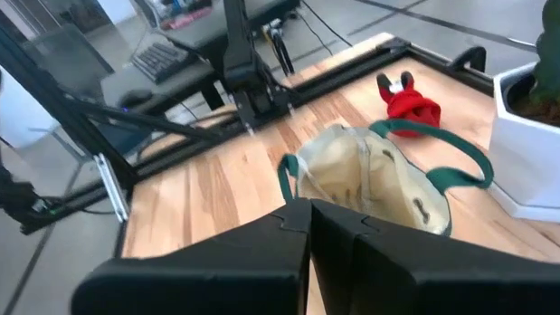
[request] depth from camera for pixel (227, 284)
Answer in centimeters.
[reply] 3.3
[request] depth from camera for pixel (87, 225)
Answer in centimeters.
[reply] 216.5
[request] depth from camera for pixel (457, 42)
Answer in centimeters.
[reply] 232.4
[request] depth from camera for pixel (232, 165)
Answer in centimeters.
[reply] 62.6
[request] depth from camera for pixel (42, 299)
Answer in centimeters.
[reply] 174.6
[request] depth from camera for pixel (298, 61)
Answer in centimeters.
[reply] 306.2
